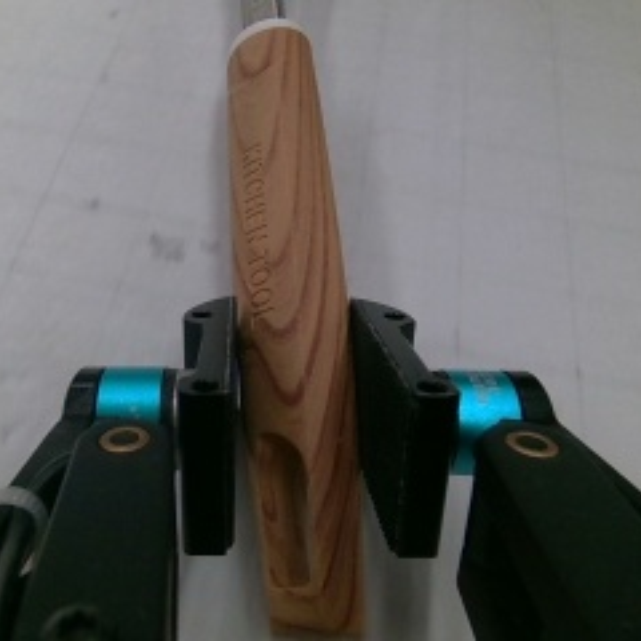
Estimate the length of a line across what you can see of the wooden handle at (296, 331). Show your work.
True size ≈ 1.6 cm
Edge pixels: (240, 336), (344, 328)
Apparent size = sqrt((344 - 240)^2 + (336 - 328)^2) = 104 px
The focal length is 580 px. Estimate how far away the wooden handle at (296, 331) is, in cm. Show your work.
Depth = focal length * true size / apparent size = 580 * 1.6 / 104 = 8.9 cm
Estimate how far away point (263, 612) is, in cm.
9.5
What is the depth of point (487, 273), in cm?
12.6
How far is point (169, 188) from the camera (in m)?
0.14
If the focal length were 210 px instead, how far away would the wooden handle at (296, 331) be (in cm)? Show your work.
Depth = focal length * true size / apparent size = 210 * 1.6 / 104 = 3.2 cm
